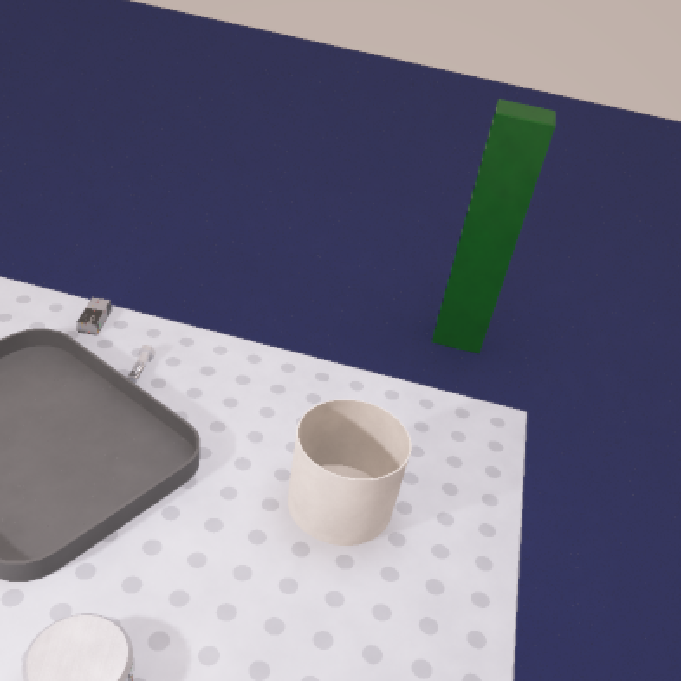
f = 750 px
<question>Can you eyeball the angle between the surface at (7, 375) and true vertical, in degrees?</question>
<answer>approx. 90°</answer>
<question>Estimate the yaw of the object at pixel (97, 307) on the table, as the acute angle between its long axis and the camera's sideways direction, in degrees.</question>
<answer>approx. 85°</answer>
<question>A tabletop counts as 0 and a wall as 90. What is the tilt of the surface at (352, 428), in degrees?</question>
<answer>approx. 89°</answer>
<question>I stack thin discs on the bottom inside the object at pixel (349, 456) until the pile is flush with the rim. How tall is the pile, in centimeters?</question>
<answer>approx. 10cm</answer>
